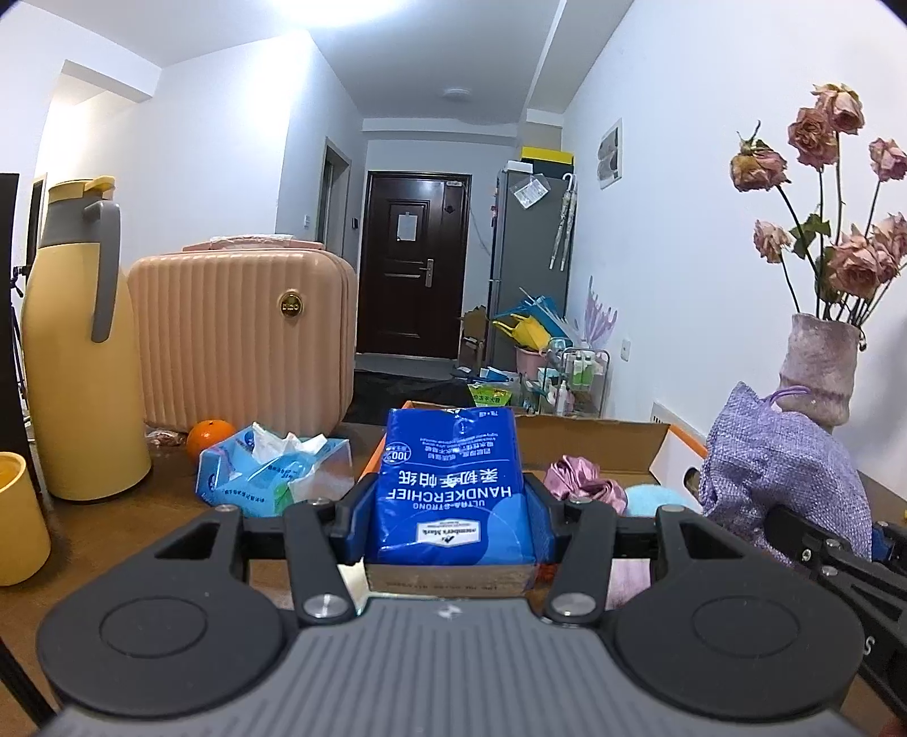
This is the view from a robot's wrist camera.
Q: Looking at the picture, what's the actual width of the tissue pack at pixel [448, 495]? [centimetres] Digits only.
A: 4.7
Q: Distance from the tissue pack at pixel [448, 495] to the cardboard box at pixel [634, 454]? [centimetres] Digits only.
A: 42.5
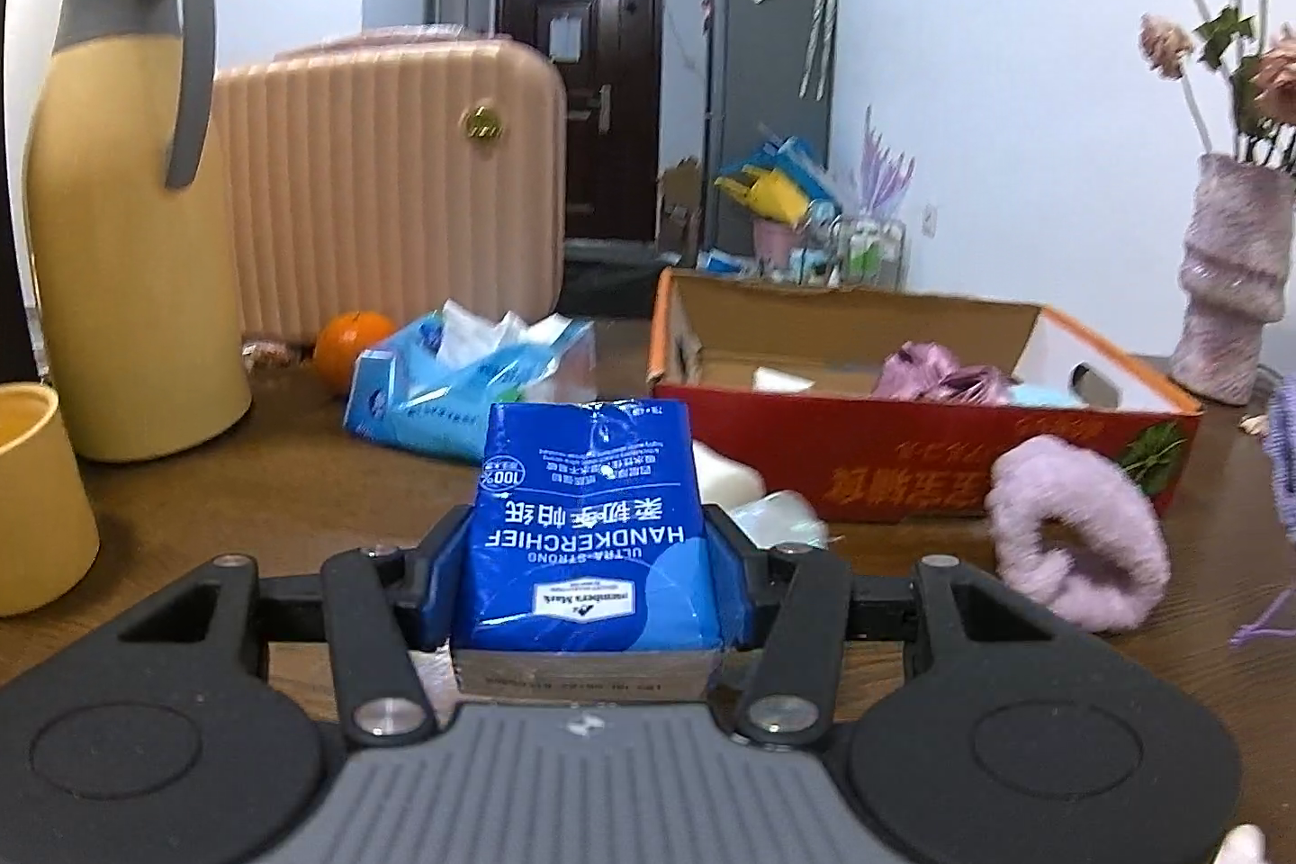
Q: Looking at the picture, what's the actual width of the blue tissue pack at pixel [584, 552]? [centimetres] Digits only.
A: 4.8
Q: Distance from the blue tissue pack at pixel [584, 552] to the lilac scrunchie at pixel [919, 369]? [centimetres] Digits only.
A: 35.3
